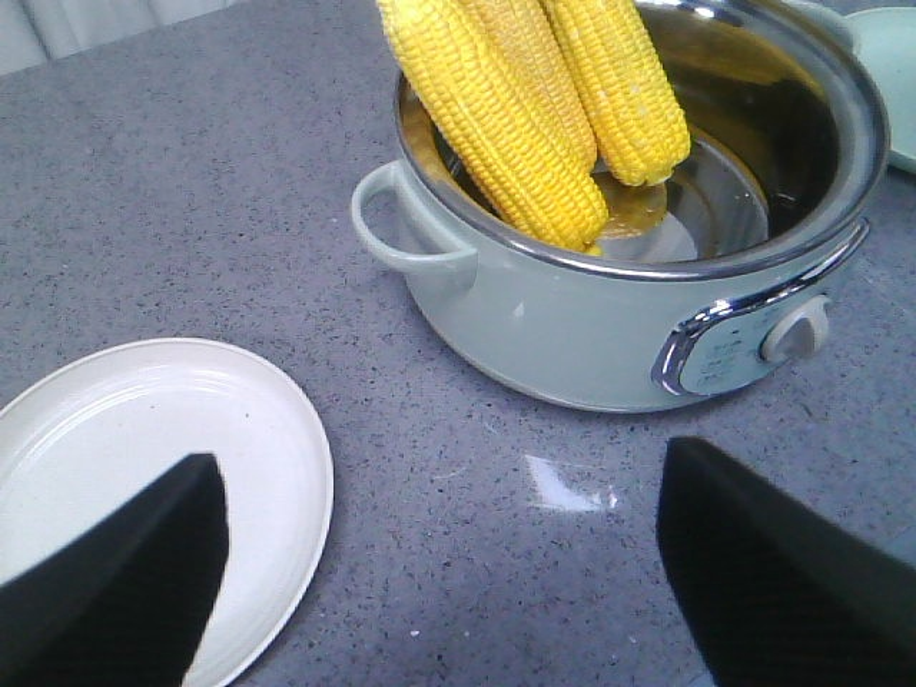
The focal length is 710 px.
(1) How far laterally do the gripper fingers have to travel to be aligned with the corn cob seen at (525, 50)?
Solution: 4.8 centimeters right
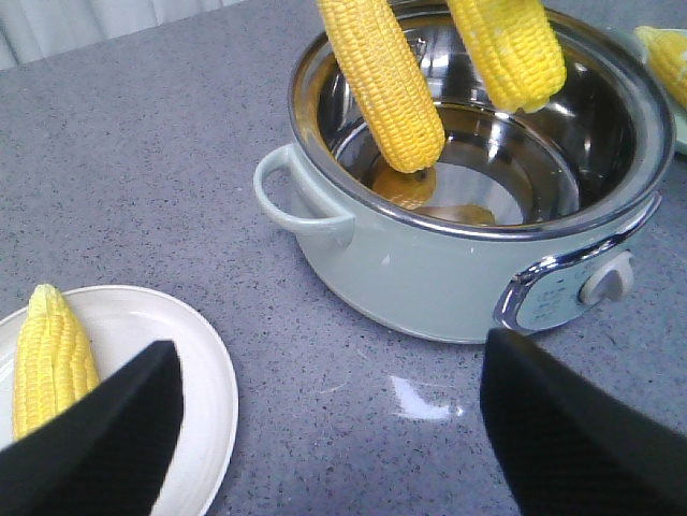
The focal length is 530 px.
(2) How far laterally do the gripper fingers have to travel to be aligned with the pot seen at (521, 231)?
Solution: 10.0 centimeters right
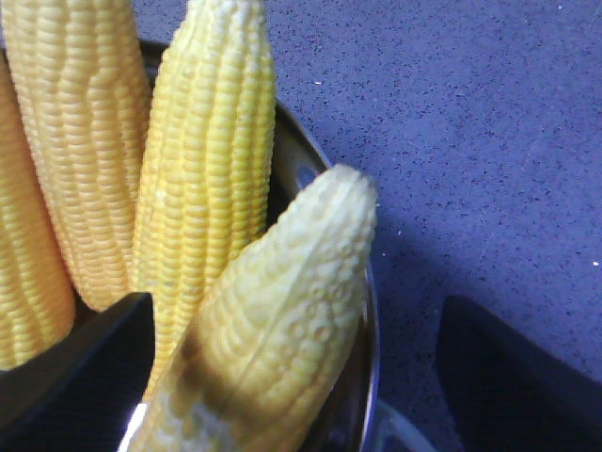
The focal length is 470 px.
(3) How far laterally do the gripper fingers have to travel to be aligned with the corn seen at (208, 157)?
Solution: 3.1 centimeters left
